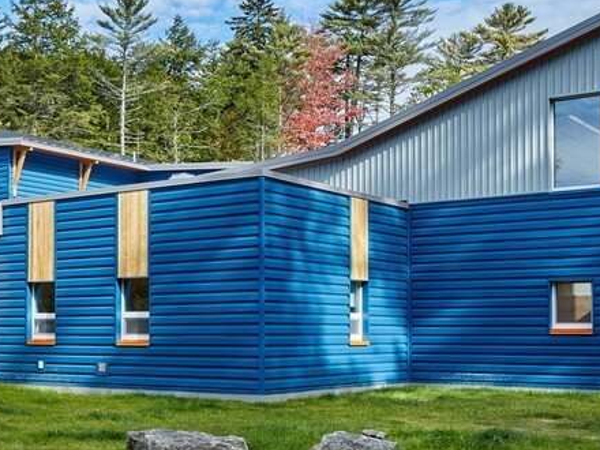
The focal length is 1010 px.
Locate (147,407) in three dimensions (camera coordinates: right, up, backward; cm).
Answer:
(-210, -249, -1395)

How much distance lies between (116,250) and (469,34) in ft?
125

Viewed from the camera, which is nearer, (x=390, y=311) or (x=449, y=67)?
(x=390, y=311)

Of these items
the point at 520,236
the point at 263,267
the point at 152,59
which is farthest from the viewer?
the point at 152,59

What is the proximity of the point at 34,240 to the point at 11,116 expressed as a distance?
83.4 ft

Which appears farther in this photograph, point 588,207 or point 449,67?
point 449,67

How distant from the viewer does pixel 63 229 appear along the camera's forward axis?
17.0m

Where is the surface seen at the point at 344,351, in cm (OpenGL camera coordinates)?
(68, -201, -1669)

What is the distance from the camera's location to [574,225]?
1694 centimetres

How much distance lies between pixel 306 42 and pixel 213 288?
31124 mm

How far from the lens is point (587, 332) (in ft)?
55.2

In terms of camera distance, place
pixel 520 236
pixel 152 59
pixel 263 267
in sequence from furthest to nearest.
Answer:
1. pixel 152 59
2. pixel 520 236
3. pixel 263 267

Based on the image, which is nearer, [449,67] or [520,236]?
[520,236]

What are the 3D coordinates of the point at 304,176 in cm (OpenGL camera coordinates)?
(8, 99, -2059)

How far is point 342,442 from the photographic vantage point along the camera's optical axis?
1013 centimetres

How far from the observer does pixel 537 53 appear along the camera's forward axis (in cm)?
1736

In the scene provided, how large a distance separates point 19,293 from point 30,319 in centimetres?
56

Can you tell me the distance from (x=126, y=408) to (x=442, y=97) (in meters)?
8.19

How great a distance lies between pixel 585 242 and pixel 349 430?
7.10 meters

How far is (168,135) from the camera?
43.9 m

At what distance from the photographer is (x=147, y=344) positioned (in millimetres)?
15932

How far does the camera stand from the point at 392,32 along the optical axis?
45.3 meters

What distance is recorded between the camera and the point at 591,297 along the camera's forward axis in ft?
56.4
